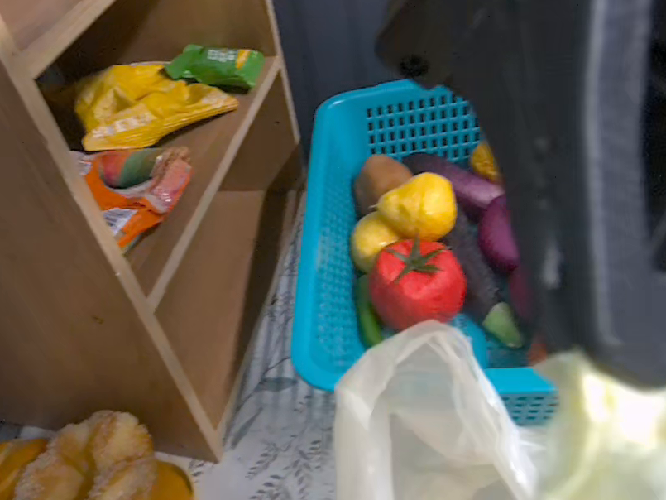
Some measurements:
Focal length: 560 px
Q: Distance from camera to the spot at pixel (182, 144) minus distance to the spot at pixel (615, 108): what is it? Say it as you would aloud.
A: Thirty-seven centimetres.
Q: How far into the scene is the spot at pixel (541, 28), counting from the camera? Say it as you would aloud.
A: Nine centimetres.
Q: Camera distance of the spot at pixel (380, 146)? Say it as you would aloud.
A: Sixty-three centimetres.
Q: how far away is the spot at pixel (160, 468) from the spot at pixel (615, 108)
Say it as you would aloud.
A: Thirty-eight centimetres.
